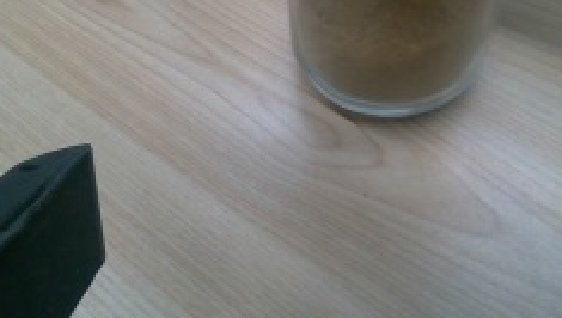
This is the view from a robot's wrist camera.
Operator: Please report the distance between the lens and the surface at [137, 37]. (in millimetres) Digits only.
Robot: 191
Operator: Which has the larger distance to the camera, the surface at [450, 37] or the surface at [89, 123]?
Robot: surface at [89, 123]
Operator: Which has the larger depth value, the surface at [517, 27] or the surface at [383, 259]?
Robot: surface at [517, 27]
Operator: What's the depth to the surface at [352, 312] in millimetres? Digits only.
Robot: 137
Operator: Could you tell me how far apart the surface at [352, 312] and the surface at [137, 37] really are in millimetres? Digits only.
Robot: 123
Operator: What's the range from the camera to the surface at [314, 252] in millimetres? Digits only.
Robot: 145
